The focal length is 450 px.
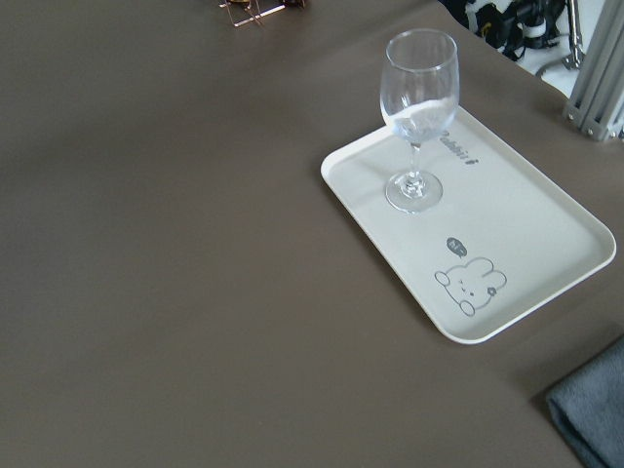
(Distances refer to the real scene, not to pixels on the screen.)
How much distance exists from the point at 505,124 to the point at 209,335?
18.61 inches

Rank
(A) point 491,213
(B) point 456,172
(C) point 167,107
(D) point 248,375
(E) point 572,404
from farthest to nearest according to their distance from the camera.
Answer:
(C) point 167,107
(B) point 456,172
(A) point 491,213
(D) point 248,375
(E) point 572,404

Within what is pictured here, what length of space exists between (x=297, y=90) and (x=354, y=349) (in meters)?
0.441

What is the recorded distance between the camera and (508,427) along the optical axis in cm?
40.4

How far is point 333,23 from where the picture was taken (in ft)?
2.683

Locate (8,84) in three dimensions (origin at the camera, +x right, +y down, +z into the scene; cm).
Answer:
(-59.0, -28.7, 86.8)

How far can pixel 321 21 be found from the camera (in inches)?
32.60

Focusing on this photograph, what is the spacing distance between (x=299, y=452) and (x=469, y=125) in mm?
464

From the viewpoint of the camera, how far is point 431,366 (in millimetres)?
445

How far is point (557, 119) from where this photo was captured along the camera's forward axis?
1.976ft

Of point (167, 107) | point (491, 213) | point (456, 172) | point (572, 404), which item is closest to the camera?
point (572, 404)

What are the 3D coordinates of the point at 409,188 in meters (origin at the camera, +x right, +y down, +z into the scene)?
(0.121, -0.055, 0.567)

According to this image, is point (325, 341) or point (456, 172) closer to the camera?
point (325, 341)

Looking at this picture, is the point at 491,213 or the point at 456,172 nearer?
the point at 491,213

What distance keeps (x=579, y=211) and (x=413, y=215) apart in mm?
185

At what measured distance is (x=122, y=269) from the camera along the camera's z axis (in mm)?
569

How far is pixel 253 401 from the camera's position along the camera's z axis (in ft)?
1.480

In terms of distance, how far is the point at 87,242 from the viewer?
23.81 inches

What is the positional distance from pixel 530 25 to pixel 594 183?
370mm

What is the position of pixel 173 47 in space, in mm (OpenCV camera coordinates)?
(-265, -351, 854)

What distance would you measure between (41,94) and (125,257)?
46.3 cm

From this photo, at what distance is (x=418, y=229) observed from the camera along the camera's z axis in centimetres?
53.7

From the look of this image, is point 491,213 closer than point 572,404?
No
